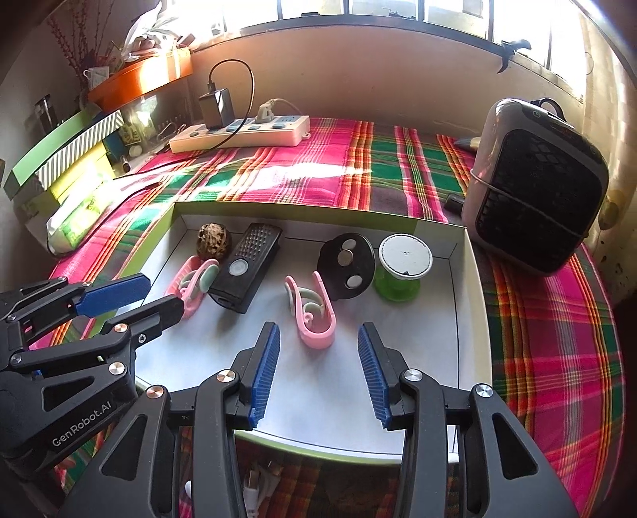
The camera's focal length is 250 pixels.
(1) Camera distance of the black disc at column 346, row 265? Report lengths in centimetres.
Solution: About 14.8 cm.
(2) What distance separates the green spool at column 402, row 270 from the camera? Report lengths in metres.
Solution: About 0.134 m.
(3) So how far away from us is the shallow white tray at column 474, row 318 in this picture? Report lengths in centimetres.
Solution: About 12.1 cm.
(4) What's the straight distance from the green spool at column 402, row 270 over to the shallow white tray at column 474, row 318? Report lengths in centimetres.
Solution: About 5.4 cm.
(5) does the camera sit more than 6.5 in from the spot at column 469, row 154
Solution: Yes.
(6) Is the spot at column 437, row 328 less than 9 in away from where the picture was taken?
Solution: Yes.
